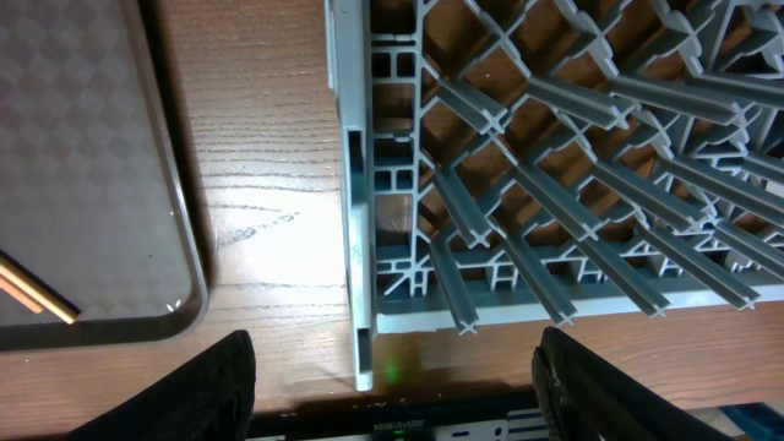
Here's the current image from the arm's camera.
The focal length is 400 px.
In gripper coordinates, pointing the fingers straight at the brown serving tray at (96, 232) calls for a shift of 19 cm left and 4 cm down.
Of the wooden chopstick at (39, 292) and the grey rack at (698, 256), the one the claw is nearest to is the grey rack.
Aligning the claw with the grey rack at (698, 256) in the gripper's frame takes 20 cm right and 6 cm down.
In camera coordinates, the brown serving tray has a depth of 26 cm.
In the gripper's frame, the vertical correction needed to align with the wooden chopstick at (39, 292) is 9 cm down.
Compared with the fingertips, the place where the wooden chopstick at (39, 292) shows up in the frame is higher.
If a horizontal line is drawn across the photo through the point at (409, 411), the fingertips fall above it.
